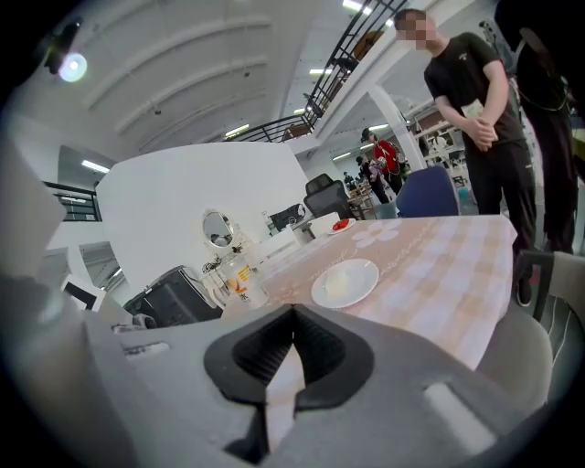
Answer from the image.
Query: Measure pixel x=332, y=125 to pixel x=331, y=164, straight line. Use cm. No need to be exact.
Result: Estimated: 198 cm.
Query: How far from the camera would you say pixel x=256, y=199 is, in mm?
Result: That's 2072 mm.
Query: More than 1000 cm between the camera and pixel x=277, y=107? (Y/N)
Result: N
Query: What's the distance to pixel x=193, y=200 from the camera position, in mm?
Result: 1819 mm, roughly.
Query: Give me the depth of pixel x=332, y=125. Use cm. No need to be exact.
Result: Pixel x=332, y=125 sits about 294 cm away.
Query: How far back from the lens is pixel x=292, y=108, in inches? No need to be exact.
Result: 174 in.
